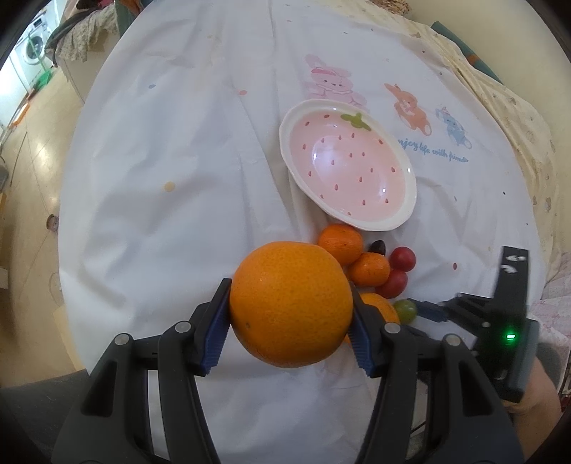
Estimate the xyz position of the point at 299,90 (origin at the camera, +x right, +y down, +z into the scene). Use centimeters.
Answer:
(2.0, -20.7, 28.3)

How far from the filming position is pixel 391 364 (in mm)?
56

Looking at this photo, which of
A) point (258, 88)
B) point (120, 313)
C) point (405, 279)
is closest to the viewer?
point (120, 313)

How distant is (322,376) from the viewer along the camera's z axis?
171 millimetres

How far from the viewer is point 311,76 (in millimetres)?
302

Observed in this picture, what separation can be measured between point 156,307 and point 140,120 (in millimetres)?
203

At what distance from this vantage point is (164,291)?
155 millimetres

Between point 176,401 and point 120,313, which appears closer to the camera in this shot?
point 176,401

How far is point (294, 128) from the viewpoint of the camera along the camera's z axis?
0.813 ft

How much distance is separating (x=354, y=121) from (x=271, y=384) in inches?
13.50

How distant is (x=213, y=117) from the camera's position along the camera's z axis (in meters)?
0.219

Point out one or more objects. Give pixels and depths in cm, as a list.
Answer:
- pink strawberry plate (405, 214): 24.2 cm
- white cloth (160, 160): 18.3 cm

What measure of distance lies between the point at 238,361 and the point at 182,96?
0.298 metres

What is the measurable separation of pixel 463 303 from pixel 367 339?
7.62 inches

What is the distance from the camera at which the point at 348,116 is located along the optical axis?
0.935 ft

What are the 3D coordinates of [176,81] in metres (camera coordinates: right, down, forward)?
(-0.150, -0.201, 0.223)

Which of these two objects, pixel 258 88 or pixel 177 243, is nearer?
pixel 177 243

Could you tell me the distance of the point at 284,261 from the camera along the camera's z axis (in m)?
0.091
